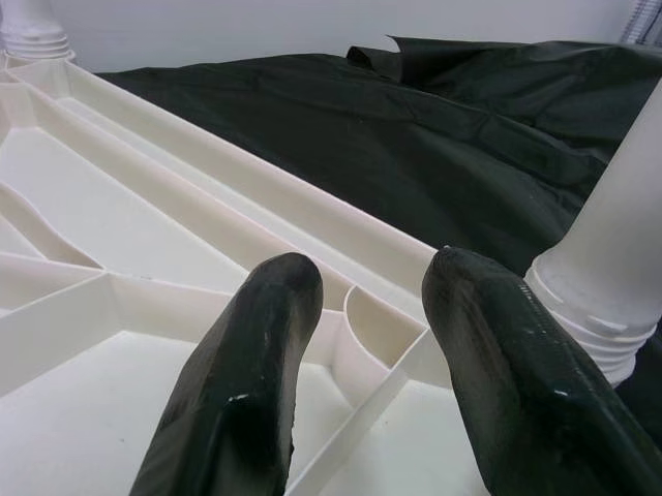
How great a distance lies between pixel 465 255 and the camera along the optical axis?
0.09 m

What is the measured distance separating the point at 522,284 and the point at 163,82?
0.51m

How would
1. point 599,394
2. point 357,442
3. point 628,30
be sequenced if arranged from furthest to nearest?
1. point 628,30
2. point 357,442
3. point 599,394

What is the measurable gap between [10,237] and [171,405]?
0.650 ft

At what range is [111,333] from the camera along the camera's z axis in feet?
0.55

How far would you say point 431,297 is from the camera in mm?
94

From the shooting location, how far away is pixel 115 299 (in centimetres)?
17.0

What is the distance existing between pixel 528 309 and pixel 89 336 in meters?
0.16

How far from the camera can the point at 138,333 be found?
0.18 meters

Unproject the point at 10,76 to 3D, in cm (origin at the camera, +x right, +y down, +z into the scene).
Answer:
(-24.0, -12.8, 30.7)

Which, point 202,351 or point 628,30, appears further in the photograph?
point 628,30

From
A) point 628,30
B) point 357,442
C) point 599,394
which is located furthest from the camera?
point 628,30

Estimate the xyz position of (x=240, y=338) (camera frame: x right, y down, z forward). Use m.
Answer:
(-0.014, 0.013, 0.064)

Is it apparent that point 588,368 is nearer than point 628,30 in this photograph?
Yes

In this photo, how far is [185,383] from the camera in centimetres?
6.2

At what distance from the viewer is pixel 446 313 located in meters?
0.08

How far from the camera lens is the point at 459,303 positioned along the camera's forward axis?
0.08m

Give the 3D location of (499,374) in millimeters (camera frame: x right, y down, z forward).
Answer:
(24, 19, 63)

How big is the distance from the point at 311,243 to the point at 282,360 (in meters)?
0.16

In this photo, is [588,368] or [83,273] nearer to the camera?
[588,368]

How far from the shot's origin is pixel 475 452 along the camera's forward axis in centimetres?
7.2
